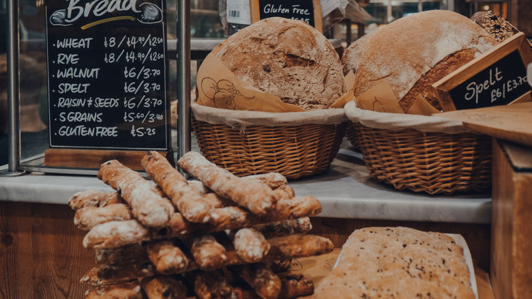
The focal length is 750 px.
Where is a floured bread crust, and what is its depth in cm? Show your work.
Position in the image: (419, 52)
Edges: (355, 78), (481, 28)
Apparent size = √((481 − 355)² + (78 − 28)²) = 136 px
Actual size ≈ 31.7 cm
Distance from the camera = focal length × actual size / apparent size = 750 × 31.7 / 136 = 174.8 cm
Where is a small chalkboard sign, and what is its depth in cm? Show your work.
Position in the image: (489, 78)
Edges: (440, 103), (531, 57)
Apparent size = √((531 − 440)² + (103 − 57)²) = 102 px
Actual size ≈ 22.7 cm
Distance from the camera = focal length × actual size / apparent size = 750 × 22.7 / 102 = 166.9 cm
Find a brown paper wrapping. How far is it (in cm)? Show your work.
Position in the image: (238, 91)
Edges: (196, 80), (342, 106)
Apparent size = √((342 − 196)² + (106 − 80)²) = 148 px
Actual size ≈ 36.3 cm
Distance from the camera = focal length × actual size / apparent size = 750 × 36.3 / 148 = 184.0 cm
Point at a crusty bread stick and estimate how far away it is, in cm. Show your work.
Position in the image: (229, 183)
Edges: (180, 158), (273, 207)
Apparent size = √((273 − 180)² + (207 − 158)²) = 105 px
Actual size ≈ 19.5 cm
Distance from the camera = focal length × actual size / apparent size = 750 × 19.5 / 105 = 139.3 cm
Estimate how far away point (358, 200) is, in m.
1.724
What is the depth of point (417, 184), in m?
1.730
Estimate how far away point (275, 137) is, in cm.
181.8
